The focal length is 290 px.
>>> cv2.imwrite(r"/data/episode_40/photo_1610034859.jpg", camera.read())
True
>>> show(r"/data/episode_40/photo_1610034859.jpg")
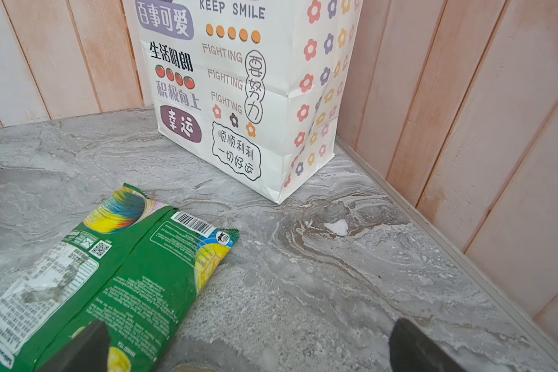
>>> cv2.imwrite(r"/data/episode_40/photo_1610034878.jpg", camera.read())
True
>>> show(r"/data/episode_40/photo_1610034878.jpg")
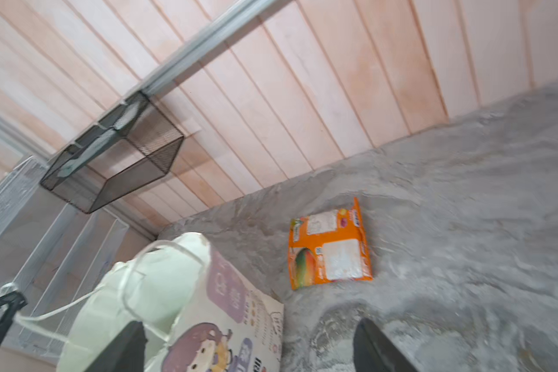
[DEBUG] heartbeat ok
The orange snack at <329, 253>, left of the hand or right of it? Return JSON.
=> {"answer": "right"}
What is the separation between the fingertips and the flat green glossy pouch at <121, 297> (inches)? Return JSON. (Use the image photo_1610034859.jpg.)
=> {"answer_in": 5.3}
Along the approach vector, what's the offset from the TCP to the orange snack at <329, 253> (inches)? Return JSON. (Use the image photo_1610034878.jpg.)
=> {"answer_in": 13.0}
